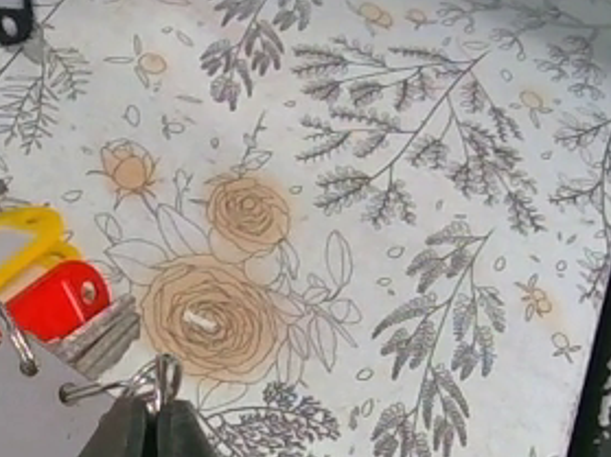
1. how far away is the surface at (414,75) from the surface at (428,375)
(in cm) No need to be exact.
13 centimetres
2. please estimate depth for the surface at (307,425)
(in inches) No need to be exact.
9 inches
